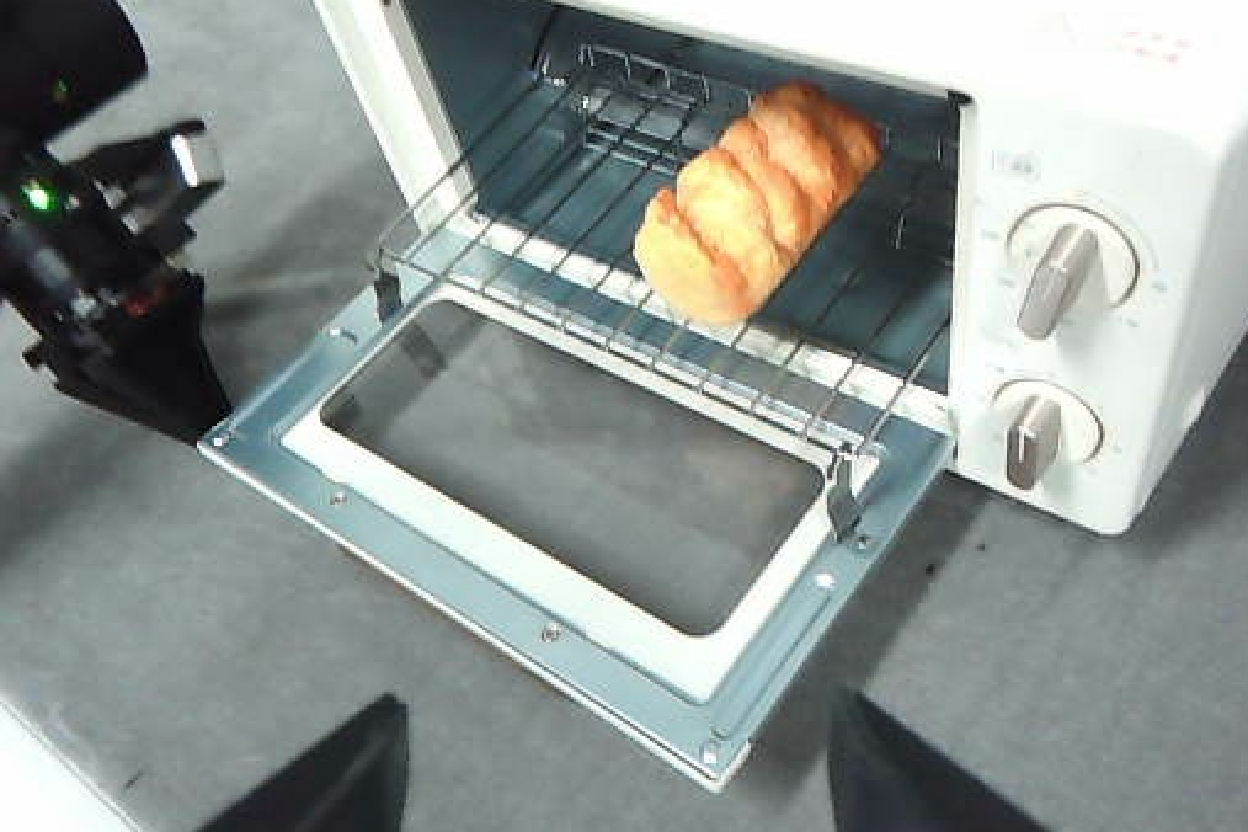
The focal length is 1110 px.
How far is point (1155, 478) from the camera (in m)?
0.391
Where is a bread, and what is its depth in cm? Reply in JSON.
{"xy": [720, 242], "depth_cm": 40.8}
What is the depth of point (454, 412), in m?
0.547
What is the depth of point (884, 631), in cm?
42.8
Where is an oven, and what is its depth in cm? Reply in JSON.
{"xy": [648, 496], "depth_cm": 49.2}
